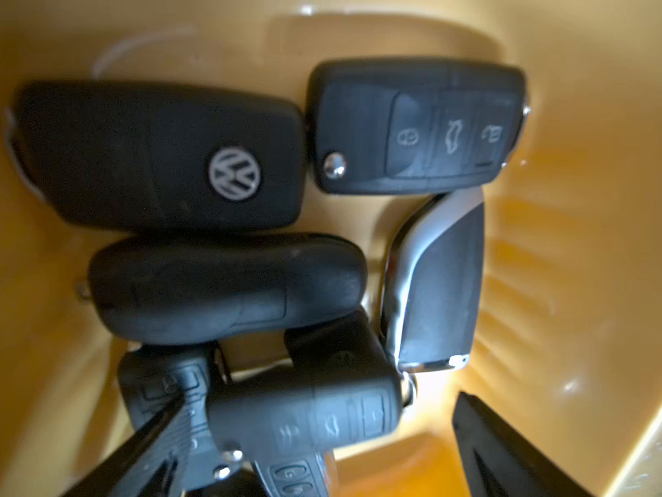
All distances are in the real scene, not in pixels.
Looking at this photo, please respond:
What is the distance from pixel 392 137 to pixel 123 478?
0.105 metres

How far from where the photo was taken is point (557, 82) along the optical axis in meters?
0.086

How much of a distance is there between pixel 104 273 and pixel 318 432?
0.255 ft

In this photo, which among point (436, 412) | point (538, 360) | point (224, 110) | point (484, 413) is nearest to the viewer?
point (224, 110)

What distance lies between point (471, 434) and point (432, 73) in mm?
100

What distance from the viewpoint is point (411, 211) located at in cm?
10.5

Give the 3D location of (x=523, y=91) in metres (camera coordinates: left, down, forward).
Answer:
(-0.052, -0.040, 0.078)

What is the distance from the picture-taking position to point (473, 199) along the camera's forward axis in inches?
3.93

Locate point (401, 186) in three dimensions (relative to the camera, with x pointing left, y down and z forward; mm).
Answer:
(-20, -17, 83)

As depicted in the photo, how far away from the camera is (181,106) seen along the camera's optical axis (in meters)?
0.063

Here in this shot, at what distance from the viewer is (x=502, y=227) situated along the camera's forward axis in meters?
0.115

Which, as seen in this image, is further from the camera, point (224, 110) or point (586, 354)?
point (586, 354)

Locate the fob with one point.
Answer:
(307, 408)

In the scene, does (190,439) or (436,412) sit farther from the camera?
(436,412)

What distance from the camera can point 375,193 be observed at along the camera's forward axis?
83mm

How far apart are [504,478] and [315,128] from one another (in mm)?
100

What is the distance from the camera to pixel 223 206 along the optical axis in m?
0.073

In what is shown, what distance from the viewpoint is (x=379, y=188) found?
0.082m
